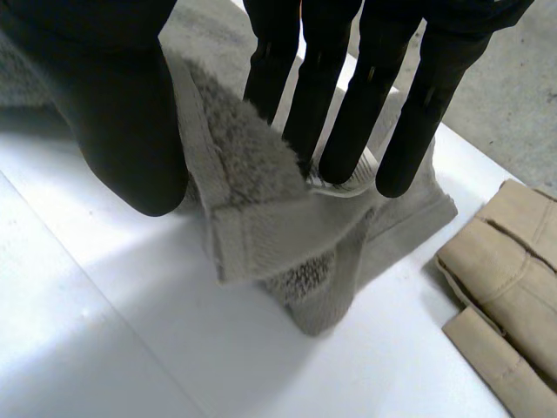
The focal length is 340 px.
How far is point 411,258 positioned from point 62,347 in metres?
0.194

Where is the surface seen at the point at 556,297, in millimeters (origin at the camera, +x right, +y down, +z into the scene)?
(145, 47, 175)

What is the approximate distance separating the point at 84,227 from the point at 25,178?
35 millimetres

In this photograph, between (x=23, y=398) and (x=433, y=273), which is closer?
(x=23, y=398)

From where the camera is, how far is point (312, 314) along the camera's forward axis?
15.2cm

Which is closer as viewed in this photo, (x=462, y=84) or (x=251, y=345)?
(x=251, y=345)

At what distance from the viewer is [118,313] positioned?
0.122 metres

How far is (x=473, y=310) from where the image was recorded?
189mm

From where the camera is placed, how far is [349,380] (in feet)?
0.472

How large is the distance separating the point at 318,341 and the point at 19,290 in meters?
0.115

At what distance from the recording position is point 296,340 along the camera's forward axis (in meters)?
0.145

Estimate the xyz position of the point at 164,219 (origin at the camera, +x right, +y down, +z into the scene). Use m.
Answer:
(-0.050, 0.006, 0.157)

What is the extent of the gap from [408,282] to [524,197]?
5.60 inches

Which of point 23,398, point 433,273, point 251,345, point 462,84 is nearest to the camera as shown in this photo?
point 23,398

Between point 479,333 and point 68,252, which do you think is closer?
point 68,252

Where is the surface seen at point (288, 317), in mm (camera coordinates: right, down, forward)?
(6, 49, 152)

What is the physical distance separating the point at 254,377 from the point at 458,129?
1.702ft

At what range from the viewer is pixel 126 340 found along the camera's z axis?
0.117 metres

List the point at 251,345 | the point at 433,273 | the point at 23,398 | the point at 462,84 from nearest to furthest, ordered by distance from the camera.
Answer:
the point at 23,398
the point at 251,345
the point at 433,273
the point at 462,84

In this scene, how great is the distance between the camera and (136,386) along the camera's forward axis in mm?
109

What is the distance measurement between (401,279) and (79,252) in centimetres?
16.9

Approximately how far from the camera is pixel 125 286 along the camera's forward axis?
129 mm

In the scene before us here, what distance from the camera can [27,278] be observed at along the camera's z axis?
0.117 metres
